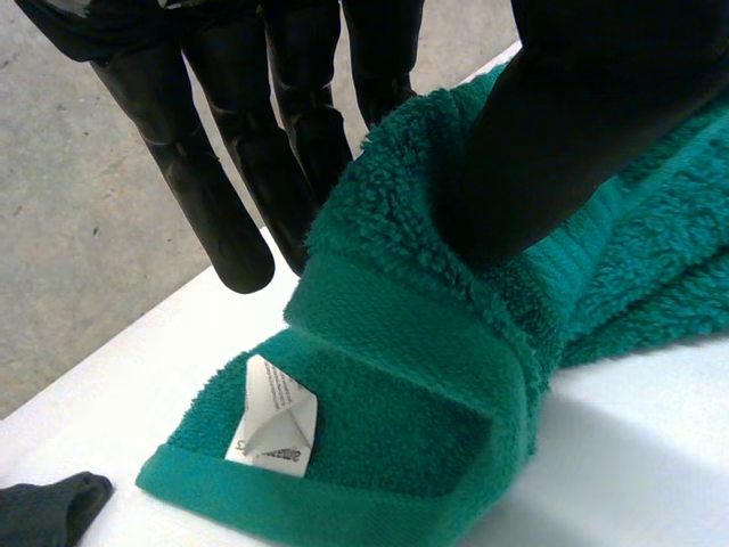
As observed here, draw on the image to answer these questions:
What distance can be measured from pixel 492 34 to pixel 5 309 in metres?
0.759

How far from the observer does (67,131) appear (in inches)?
17.27

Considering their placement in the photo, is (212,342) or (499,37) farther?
(499,37)

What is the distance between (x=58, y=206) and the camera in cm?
44.2

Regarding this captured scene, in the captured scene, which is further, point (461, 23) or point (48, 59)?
point (461, 23)

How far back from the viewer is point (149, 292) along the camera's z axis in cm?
49.5

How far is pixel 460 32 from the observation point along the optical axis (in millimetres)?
686

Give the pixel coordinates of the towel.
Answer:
(422, 422)

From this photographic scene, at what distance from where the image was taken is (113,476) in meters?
0.274

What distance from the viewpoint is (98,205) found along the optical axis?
0.460 metres

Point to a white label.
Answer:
(272, 416)

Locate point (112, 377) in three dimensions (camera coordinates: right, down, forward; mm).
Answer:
(-225, 89, 395)

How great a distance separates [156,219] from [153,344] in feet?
0.504

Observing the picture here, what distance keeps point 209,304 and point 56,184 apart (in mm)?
198

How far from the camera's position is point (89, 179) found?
0.453 metres

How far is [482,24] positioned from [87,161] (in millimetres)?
607

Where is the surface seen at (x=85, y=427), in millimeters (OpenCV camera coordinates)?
(-215, 116, 340)

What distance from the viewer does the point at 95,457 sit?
30.1 cm

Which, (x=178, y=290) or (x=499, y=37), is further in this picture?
(x=499, y=37)
